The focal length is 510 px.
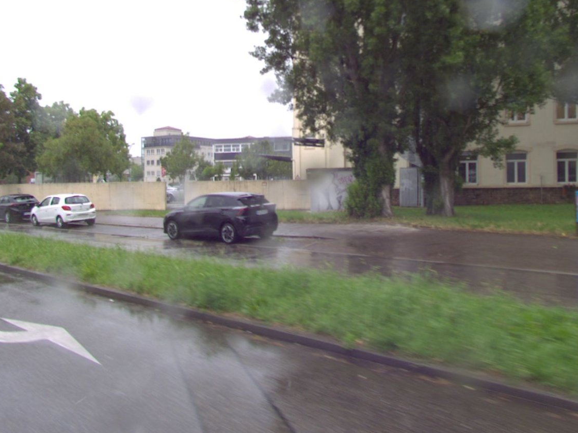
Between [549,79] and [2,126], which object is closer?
[549,79]

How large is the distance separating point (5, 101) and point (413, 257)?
5042 centimetres

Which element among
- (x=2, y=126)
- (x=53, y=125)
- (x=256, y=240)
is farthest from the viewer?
(x=53, y=125)

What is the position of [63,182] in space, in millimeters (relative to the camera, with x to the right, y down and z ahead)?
(-17046, -2490, 38462)

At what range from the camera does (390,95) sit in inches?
708

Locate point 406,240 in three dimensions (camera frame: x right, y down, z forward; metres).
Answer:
(3.36, 0.66, 14.84)

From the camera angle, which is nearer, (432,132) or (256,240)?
(256,240)

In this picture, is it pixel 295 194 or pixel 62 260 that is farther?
pixel 295 194

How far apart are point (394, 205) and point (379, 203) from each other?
3.54 ft

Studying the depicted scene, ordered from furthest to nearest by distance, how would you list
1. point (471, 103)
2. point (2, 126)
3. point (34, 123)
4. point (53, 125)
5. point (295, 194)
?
point (53, 125) → point (34, 123) → point (2, 126) → point (295, 194) → point (471, 103)

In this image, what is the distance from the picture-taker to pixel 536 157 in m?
31.9

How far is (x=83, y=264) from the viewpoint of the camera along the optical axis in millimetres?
8819

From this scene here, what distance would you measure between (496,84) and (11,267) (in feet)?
51.7

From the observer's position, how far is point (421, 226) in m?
17.2

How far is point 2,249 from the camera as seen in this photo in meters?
11.4

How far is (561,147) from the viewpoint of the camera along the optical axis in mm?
31612

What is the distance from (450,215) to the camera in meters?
20.0

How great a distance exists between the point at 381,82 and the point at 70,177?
30.0 meters

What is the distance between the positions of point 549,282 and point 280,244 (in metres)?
23.6

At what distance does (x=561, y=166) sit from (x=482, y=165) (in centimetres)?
467

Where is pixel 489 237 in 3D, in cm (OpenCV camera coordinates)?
(565, 57, 1473)

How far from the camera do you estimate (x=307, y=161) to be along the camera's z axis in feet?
196

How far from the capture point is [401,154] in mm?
19833
